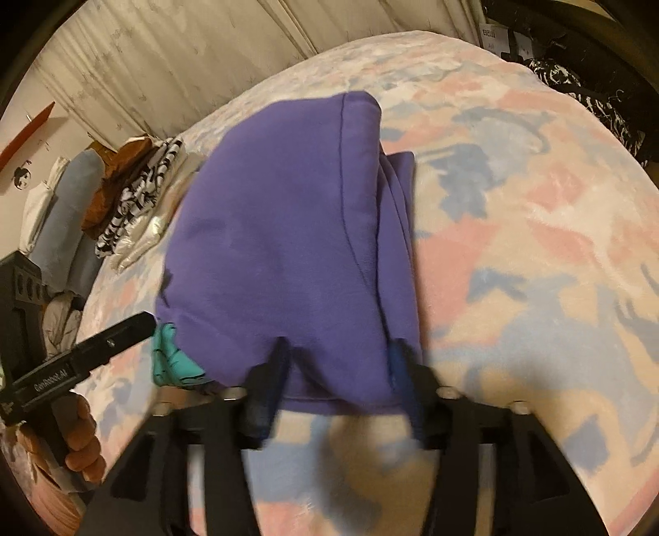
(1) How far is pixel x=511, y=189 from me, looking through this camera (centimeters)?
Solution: Maybe 27 cm.
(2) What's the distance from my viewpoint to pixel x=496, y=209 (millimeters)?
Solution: That's 266 mm.
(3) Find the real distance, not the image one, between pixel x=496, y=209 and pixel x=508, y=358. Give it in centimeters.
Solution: The distance is about 19 cm.
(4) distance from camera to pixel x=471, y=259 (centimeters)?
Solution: Around 26 cm.
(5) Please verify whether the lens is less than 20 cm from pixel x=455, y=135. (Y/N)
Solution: N.
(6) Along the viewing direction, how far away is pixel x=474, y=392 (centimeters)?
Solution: It's 20 cm away.
